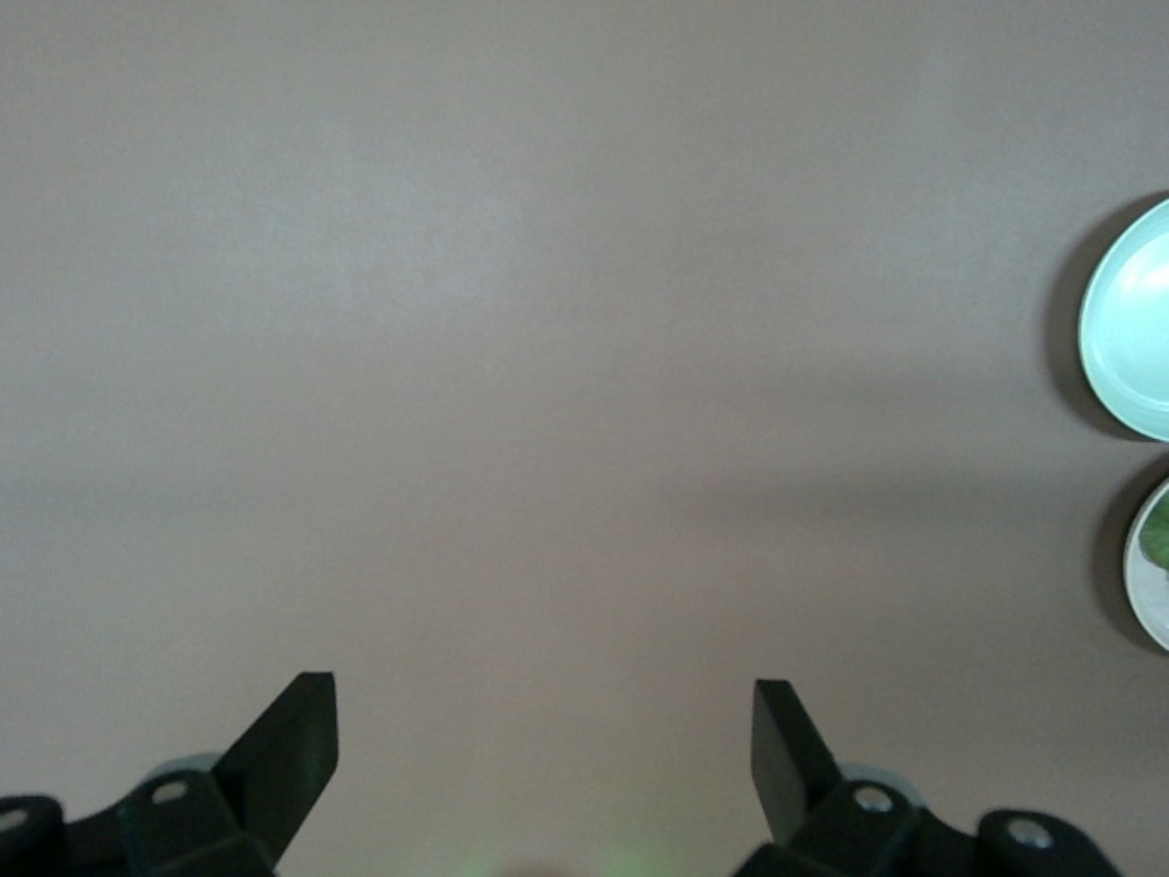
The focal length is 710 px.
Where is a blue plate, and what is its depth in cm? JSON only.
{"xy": [1126, 302], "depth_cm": 55.2}
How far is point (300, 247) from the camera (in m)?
0.58
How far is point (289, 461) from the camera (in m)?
0.62
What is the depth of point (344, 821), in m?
0.69
